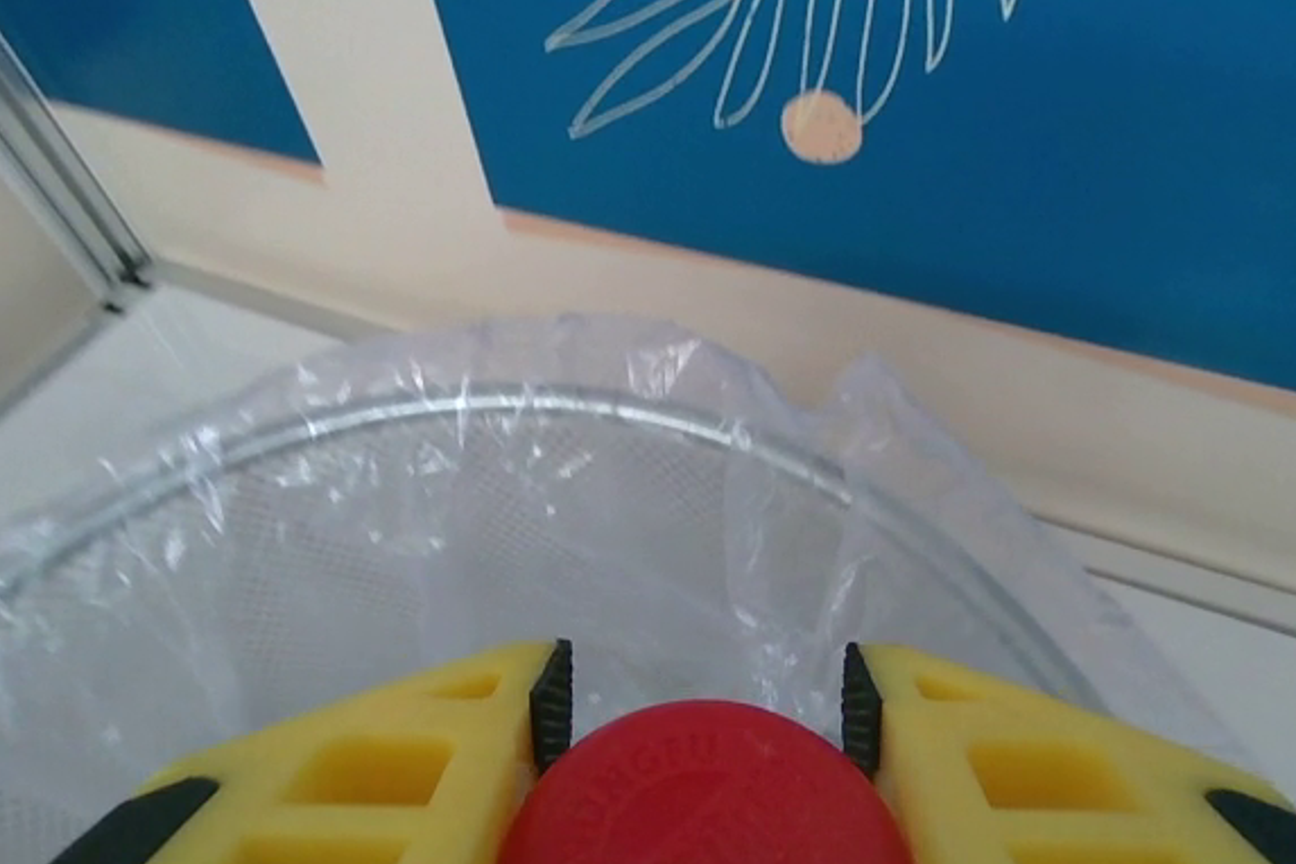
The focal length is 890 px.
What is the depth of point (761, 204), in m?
0.423
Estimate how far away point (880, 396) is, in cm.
18.7
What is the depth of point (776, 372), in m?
0.508
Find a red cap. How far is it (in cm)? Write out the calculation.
Position in the image: (693, 804)
Edge pixels: (523, 806), (885, 806)
Apparent size = 885 - 523 = 362 px
Physical size: about 2.6 cm
Depth = focal length * physical size / apparent size = 890 * 2.6 / 362 = 6.4 cm
